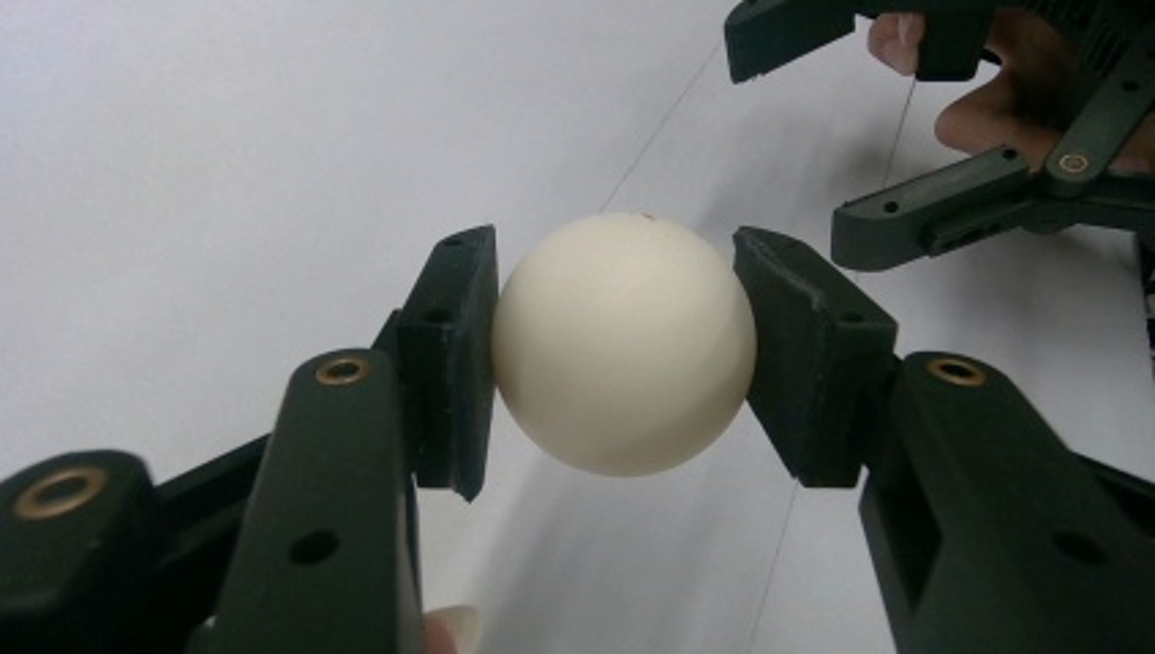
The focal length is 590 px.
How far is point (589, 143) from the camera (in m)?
0.236
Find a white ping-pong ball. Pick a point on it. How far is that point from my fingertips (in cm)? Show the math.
Where the fingertips would meet: pixel (603, 301), depth ≈ 10.8 cm
White ping-pong ball: pixel (622, 320), depth ≈ 6.9 cm
Ahead = object depth - fingertip depth = 6.9 - 10.8 = -3.9 cm
Right of the fingertips ≈ 0.1 cm
Down from the fingertips ≈ 0.4 cm
Total distance = √(ahead² + right² + down²) = √((-3.9)² + 0.1² + 0.4²) = 3.9 cm
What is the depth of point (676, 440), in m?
0.074
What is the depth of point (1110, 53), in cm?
14.4
